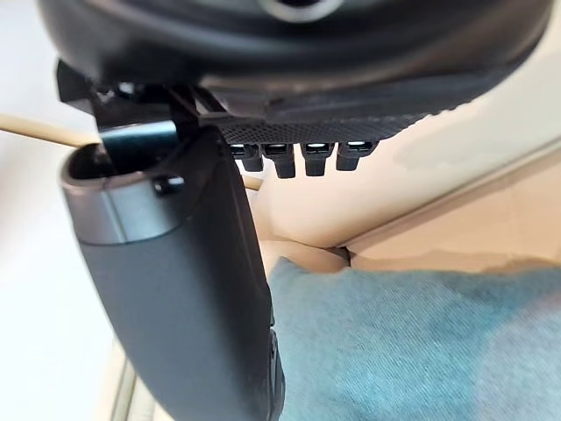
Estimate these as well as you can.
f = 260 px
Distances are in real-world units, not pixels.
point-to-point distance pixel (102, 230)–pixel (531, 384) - 18.3 cm.
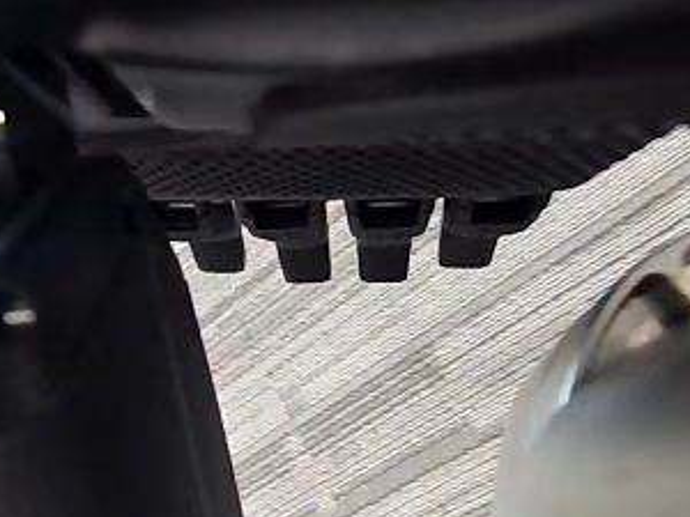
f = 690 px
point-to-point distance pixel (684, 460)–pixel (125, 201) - 7.7 cm.
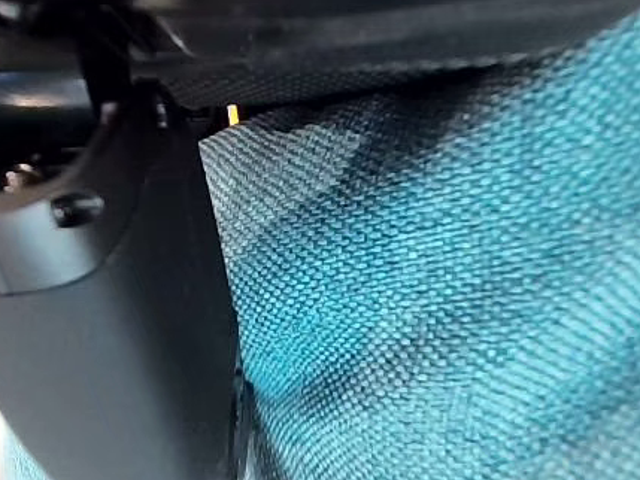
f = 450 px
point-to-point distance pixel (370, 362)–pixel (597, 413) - 3.8 cm.
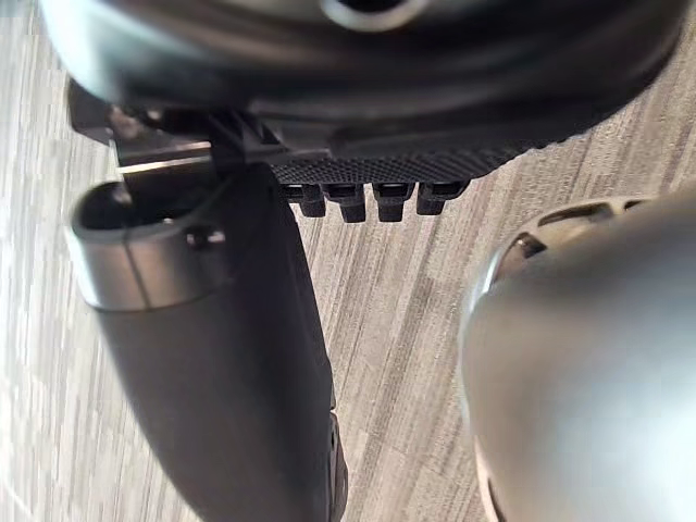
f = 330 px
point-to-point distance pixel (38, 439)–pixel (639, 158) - 213.0 cm.
